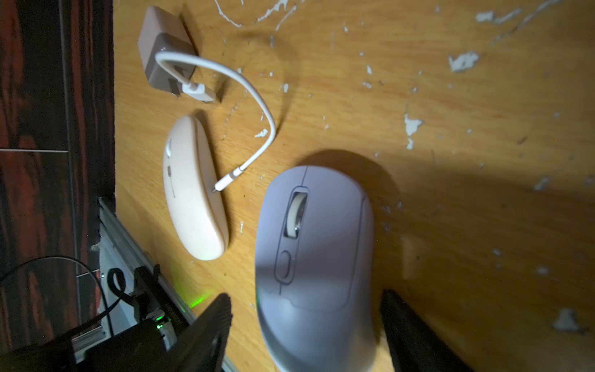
1. Given pixel [299, 63] and pixel [226, 88], return the one closer to the camera.
Options: pixel [299, 63] | pixel [226, 88]
pixel [299, 63]
2. how far between pixel [299, 63] and pixel [384, 248]
Options: 100 millimeters | 56 millimeters
100 millimeters
3. Could you work out the distance between pixel [71, 181] and pixel [226, 88]?
Options: 399 millimeters | 182 millimeters
399 millimeters
4. Pixel [71, 181] is how far from the camera?
Options: 356 millimeters | 525 millimeters
356 millimeters
5. Compute the depth of pixel [384, 248] in camera coordinates.
Options: 97 millimeters | 45 millimeters
97 millimeters
6. Taking pixel [170, 272] as the reference, how far behind it is pixel [64, 120] in depth?
Options: 324 millimeters | 619 millimeters | 89 millimeters | 170 millimeters
89 millimeters
